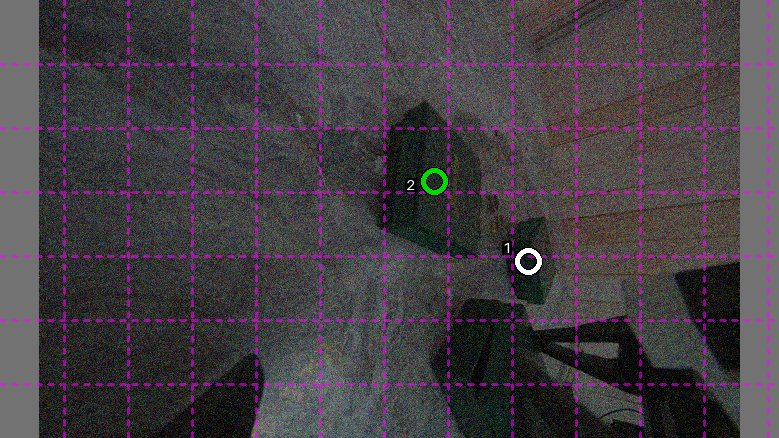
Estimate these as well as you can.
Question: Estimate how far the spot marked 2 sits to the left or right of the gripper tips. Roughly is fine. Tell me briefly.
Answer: For the spot marked 2: 34 mm right.

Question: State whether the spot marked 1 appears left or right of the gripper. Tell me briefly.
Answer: Right, no doubt.

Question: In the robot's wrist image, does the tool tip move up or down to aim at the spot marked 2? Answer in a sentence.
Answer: The gripper should go up.

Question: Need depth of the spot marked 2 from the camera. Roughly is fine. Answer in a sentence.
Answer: The camera is 162 mm from the spot marked 2.

